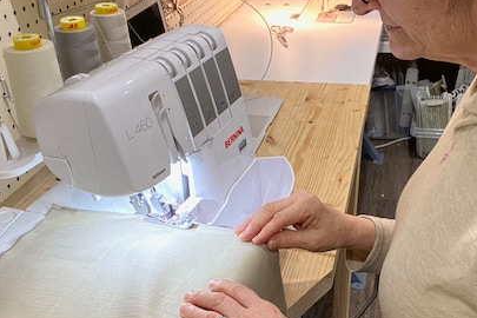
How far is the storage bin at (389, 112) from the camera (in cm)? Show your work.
Endpoints: (389, 86), (389, 140)
Physical span ≈ 29.5 cm
Span in pixels = 140 - 86 = 54 px
Focal length ≈ 630 px
Depth = focal length × physical span / span in pixels = 630 × 29.5 / 54 = 344.2 cm
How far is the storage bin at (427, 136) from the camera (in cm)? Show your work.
Endpoints: (432, 127), (421, 159)
Physical span ≈ 16.9 cm
Span in pixels = √((432 - 421)² + (159 - 127)²) = 34 px
Depth = focal length × physical span / span in pixels = 630 × 16.9 / 34 = 313.1 cm
